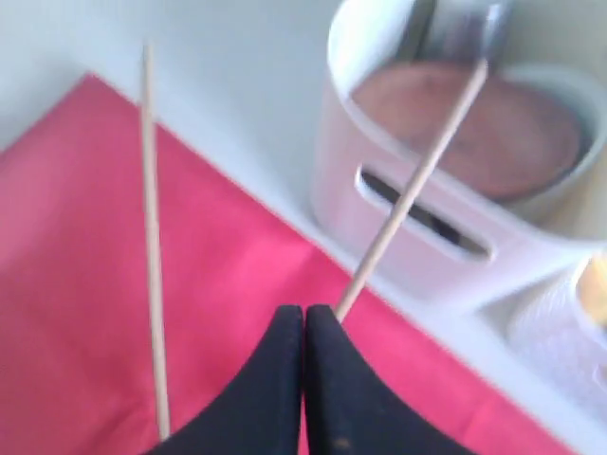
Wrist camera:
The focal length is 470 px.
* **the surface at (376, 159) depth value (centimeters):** 22.7
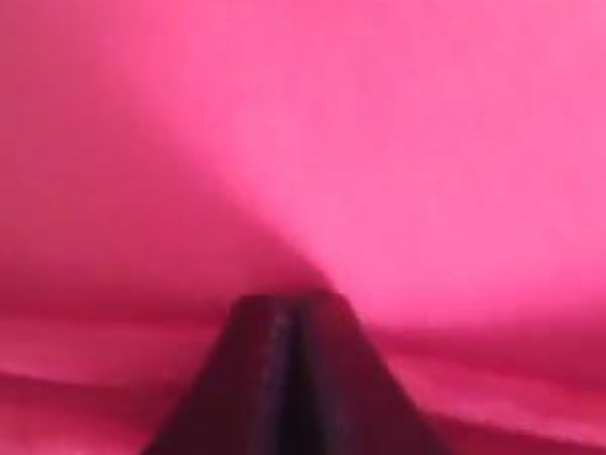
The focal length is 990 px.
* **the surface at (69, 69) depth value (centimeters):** 11.5
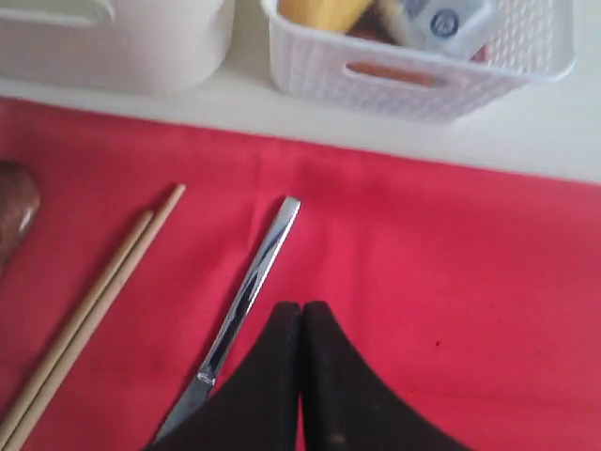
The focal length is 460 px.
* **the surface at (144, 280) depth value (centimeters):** 24.8
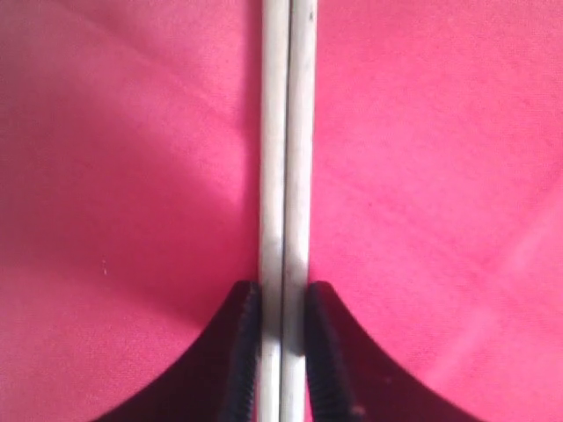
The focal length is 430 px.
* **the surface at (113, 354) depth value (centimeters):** 12.1
